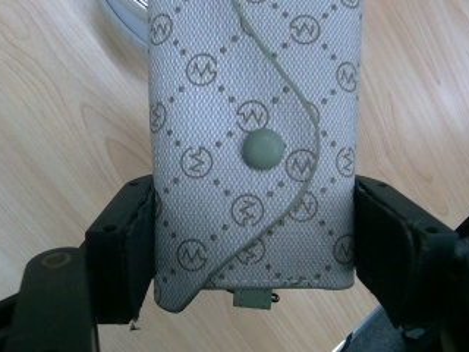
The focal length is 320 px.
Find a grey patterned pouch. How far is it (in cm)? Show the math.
Pixel: (252, 147)
Opposite edges: (153, 155), (353, 155)
Span in pixels = 353 - 153 = 200 px
True span: about 4.9 cm
Distance = focal length * true span / span in pixels = 320 * 4.9 / 200 = 7.8 cm
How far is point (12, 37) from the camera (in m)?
0.20
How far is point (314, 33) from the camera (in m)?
0.08
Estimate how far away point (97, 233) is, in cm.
6.2
